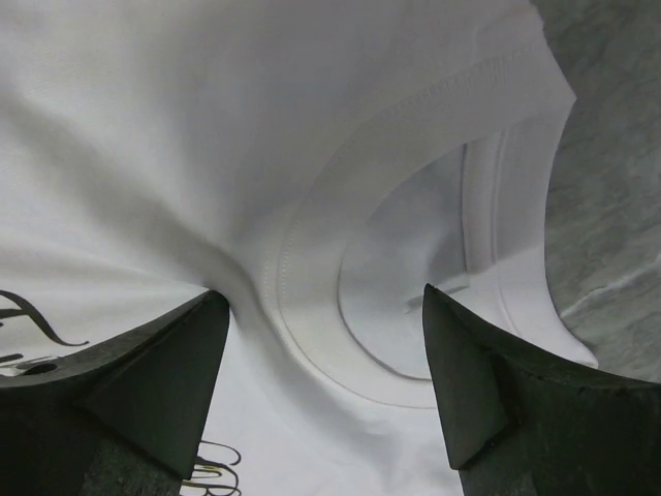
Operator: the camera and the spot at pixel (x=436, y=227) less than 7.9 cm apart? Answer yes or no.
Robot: no
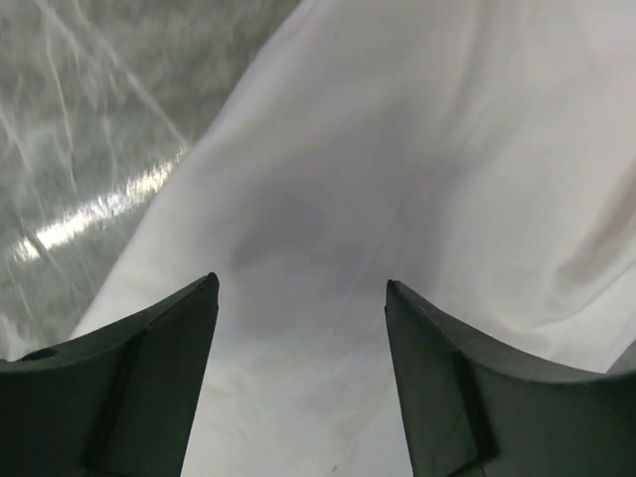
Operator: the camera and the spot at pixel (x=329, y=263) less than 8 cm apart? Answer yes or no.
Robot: no
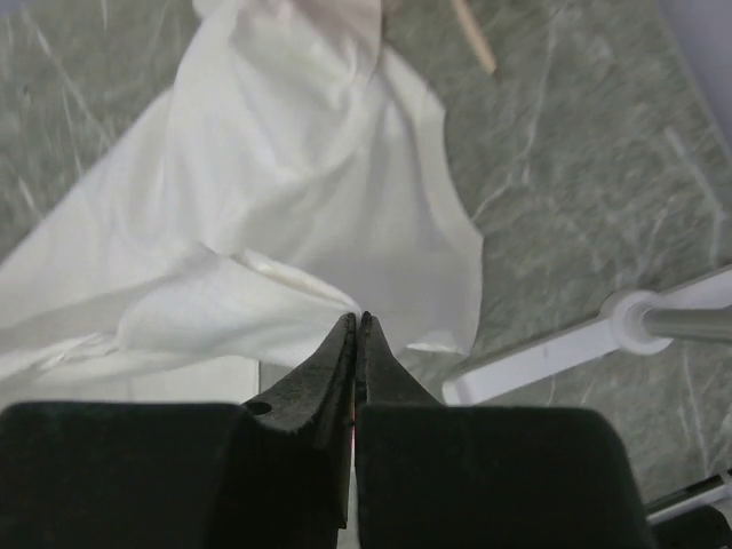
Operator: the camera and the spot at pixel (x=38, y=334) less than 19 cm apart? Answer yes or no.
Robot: no
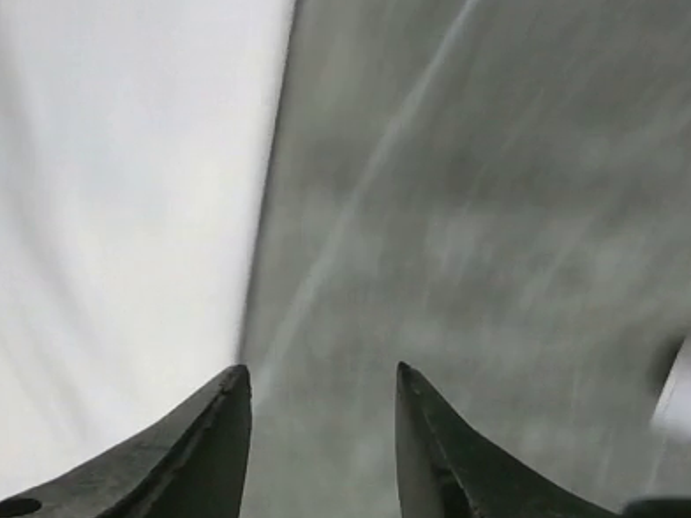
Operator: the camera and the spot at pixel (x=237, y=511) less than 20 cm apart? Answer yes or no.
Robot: yes
